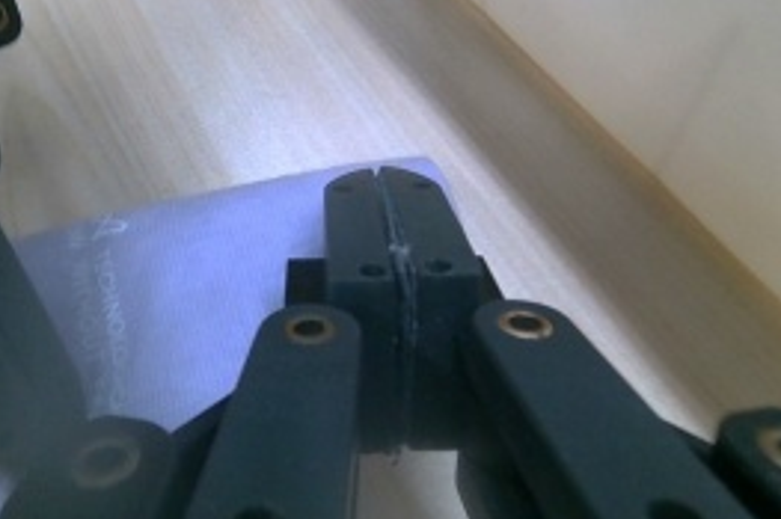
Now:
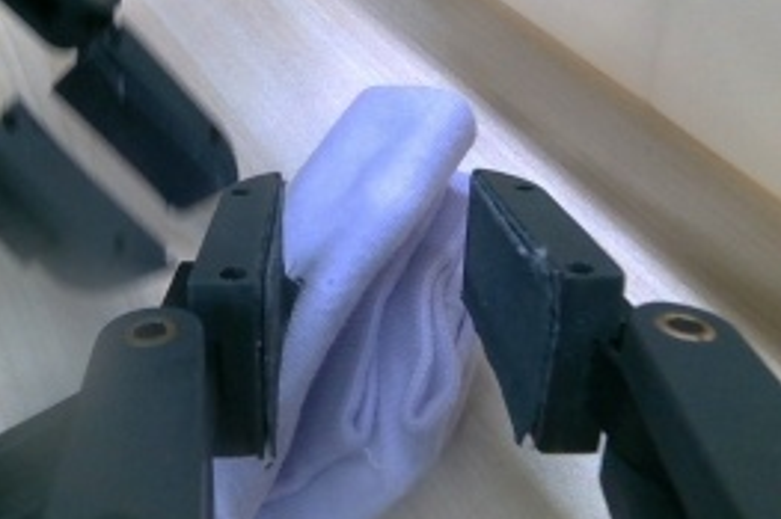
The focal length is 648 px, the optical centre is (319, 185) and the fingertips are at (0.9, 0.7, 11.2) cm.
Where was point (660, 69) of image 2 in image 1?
[686, 139]
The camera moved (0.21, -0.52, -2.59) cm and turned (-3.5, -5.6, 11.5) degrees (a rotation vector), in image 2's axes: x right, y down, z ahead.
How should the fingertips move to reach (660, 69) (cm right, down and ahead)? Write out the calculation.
Same point in image 1: (686, 139)
Lens distortion: small
With the camera's turn undone = (686, 139) rotated by (3.5, 5.6, -11.5) degrees = (756, 11)
Disparity in x = 756 - 660 = 96 px
Pixels from centre = 756 - 319 = 437 px
Depth = (focal length · move right - pixels from centre · move ahead) / disparity = (648 · 0.21 - 437 · (-2.59)) / 96 = (136.08 - (-1131.83)) / 96 = 1267.91 / 96 = 13.2 cm
Right of the camera = (x - centre x) · depth / focal length = (660 - 319) · 13.2 / 648 = 6.9 cm
Down from the camera = (y - centre y) · depth / focal length = (69 - 185) · 13.2 / 648 = -2.4 cm
From the fingertips = (right, down, depth) - fingertips = (6.9, -2.4, 13.2) - (0.9, 0.7, 11.2) = (6.0, -3.1, 2.0) cm
Is that point where the fingertips would close? no
